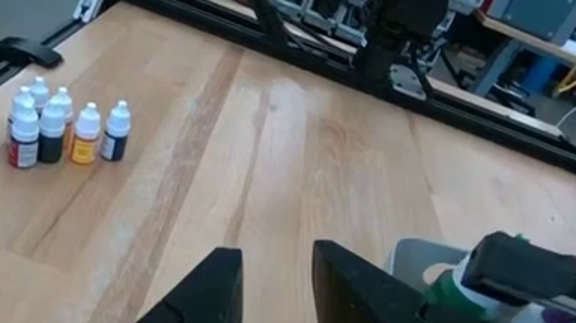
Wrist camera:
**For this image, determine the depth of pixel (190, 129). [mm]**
450 mm

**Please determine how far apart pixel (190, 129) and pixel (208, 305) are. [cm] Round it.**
39 cm

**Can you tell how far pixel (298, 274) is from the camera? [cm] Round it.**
35 cm

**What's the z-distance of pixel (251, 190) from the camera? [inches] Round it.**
16 in

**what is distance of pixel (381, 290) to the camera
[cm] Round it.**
8 cm

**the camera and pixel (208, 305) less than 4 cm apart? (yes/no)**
no

